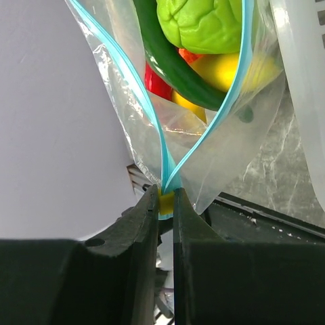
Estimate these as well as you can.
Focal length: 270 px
Counting only the direction the gripper points, the lime-green ball at column 202, row 23 is ahead of the jaw tips by three inches.
To center on the lime-green ball at column 202, row 23, the arm must translate right.
